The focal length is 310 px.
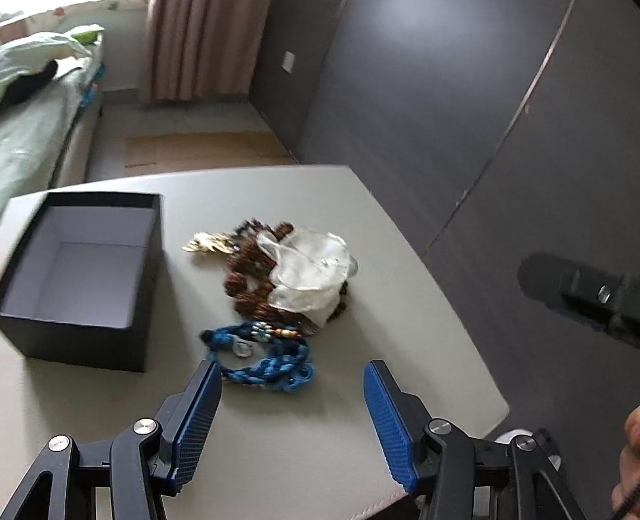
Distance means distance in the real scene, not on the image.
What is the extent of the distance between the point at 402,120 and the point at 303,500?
0.80 m

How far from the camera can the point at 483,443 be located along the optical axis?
6.6 centimetres

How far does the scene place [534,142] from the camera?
0.45m

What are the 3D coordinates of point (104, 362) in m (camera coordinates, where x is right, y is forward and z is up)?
(-0.131, 0.147, -0.061)

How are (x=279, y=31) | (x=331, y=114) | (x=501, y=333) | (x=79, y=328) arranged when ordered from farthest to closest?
(x=279, y=31), (x=331, y=114), (x=501, y=333), (x=79, y=328)

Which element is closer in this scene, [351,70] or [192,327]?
[192,327]

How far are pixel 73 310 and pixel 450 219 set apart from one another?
0.69 meters

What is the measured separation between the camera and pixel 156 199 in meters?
0.20

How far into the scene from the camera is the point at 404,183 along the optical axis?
76.0 centimetres

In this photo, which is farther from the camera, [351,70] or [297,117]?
[297,117]

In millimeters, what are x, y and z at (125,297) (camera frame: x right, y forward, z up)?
(-141, 192, -25)

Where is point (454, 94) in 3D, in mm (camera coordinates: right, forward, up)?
(304, 571, 371)

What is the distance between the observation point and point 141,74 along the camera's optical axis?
1.10 meters

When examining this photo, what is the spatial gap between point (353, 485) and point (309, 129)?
1.14 metres

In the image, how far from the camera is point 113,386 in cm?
15.1

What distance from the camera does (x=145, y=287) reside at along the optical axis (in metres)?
0.17

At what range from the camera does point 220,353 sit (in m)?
0.19

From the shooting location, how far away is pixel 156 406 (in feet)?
0.51

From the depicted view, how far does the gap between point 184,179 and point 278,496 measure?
11.89 inches

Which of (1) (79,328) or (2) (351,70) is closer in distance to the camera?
(1) (79,328)

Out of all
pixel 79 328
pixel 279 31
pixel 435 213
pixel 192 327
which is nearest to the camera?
pixel 79 328

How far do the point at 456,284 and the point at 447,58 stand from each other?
0.53 m

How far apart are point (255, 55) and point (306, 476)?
1688 mm
